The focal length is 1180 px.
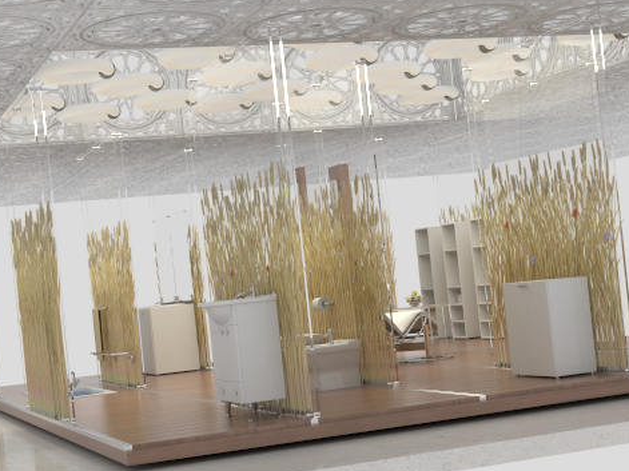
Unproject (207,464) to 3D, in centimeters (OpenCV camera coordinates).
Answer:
(-65, 141, 719)

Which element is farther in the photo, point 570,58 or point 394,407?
point 570,58

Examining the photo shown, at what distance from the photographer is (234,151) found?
855 centimetres

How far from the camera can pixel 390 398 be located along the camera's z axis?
8574mm

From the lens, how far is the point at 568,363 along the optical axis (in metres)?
8.90

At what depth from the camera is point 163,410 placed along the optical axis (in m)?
9.29

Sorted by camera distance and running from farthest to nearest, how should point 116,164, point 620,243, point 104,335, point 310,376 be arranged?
point 104,335
point 116,164
point 620,243
point 310,376

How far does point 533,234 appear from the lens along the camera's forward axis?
9.63 meters

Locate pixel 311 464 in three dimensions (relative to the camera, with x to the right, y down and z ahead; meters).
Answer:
(-0.02, 1.33, 6.81)

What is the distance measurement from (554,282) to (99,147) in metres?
5.49

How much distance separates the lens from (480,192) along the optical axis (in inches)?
406

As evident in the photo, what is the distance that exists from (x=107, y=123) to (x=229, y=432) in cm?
713

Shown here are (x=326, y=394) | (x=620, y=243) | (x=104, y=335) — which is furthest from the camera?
(x=104, y=335)

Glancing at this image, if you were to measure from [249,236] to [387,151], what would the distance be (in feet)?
33.7

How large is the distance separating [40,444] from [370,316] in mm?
2817

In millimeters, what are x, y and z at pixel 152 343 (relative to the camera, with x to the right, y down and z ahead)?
(-1887, 1265, 13711)

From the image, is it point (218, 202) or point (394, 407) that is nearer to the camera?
point (394, 407)

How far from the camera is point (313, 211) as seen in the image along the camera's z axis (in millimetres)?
10490

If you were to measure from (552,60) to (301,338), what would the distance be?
315 cm

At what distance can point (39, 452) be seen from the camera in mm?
8593

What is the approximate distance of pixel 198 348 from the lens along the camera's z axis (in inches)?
550

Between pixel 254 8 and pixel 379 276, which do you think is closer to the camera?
pixel 254 8

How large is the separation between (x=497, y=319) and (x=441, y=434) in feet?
9.00
